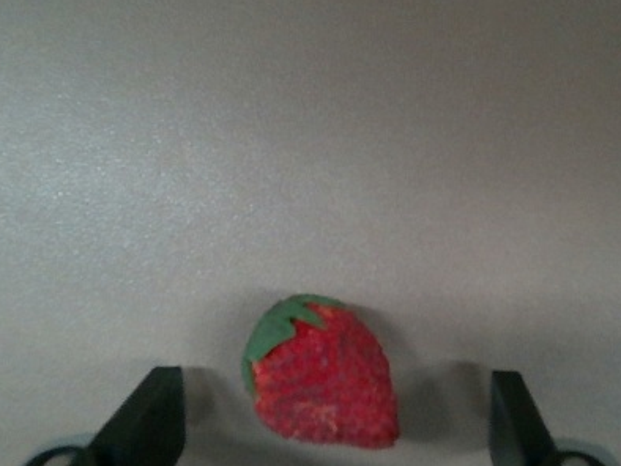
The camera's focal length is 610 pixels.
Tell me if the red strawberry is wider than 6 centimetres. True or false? false
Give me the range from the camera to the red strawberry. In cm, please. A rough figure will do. 14
